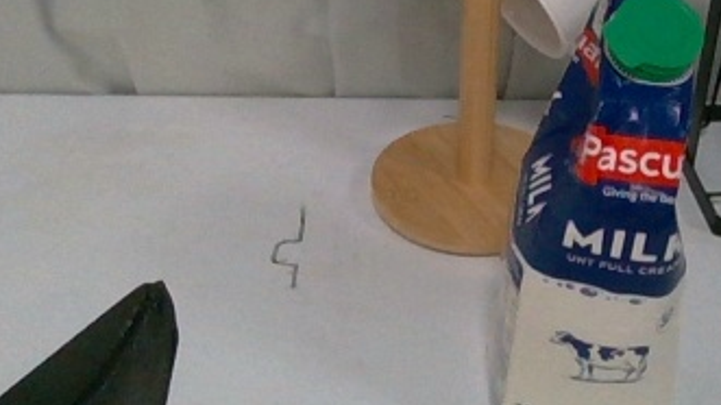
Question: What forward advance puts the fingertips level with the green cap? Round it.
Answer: ~18 centimetres

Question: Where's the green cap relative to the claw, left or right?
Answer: right

